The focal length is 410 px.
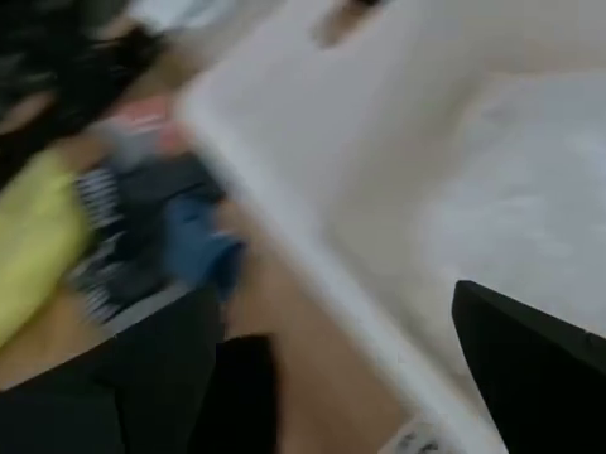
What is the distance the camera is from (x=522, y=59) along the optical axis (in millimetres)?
370

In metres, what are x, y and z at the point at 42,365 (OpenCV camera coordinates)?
(-0.319, 0.169, 0.498)

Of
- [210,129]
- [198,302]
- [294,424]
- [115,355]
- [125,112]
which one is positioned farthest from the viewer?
[125,112]

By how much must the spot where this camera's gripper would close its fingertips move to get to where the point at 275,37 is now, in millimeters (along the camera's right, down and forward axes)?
(-28, -134, 140)

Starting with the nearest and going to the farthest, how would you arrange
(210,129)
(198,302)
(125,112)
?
(198,302), (210,129), (125,112)

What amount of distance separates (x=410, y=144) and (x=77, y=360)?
0.373 metres

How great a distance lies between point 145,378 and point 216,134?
0.591 feet

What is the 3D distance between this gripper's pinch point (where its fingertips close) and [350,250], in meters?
0.302

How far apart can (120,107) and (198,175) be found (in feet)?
0.887

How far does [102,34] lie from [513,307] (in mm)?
854

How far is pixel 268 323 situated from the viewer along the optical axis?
41.2cm

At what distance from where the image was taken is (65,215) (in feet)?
1.744

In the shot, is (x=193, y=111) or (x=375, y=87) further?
(x=375, y=87)

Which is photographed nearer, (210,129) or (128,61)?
(210,129)

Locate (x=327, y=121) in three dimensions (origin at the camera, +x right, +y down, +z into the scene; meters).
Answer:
(0.019, -0.082, 0.320)

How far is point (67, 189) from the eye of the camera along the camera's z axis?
57.7 cm

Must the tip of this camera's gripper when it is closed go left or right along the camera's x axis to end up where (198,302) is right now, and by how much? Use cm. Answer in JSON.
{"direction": "left", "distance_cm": 3.4}

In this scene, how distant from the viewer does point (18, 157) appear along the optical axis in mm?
695

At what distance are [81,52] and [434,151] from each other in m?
0.600

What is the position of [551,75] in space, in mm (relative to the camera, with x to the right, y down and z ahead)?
(227, -139, 371)

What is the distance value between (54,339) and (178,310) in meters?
0.523

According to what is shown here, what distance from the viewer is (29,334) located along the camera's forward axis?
528 mm

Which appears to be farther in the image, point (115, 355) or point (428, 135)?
point (428, 135)

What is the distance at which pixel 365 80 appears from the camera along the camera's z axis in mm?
317

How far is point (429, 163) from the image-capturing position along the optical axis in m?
0.397

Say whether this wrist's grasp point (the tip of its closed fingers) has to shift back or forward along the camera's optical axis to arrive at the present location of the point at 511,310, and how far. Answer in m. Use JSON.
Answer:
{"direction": "back", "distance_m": 0.024}

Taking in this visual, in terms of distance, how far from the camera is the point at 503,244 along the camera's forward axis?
1.141 feet
